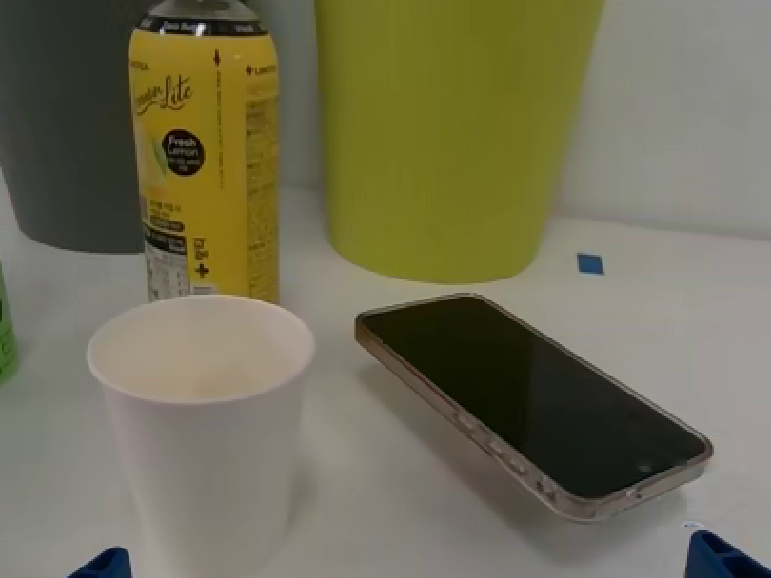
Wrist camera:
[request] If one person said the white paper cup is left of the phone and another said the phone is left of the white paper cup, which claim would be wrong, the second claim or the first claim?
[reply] The second claim.
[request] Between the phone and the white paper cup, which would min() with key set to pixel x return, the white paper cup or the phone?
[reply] The white paper cup.
